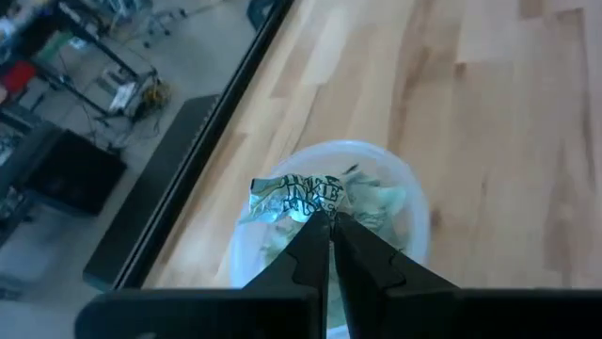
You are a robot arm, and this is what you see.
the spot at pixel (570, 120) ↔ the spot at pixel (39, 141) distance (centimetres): 276.8
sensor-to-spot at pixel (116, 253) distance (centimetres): 182.6
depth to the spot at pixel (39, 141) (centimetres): 209.4
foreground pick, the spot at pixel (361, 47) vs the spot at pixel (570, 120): spot at pixel (570, 120)
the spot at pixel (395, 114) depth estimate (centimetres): 27.6
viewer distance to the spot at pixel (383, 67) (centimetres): 31.8
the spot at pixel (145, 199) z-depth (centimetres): 197.9
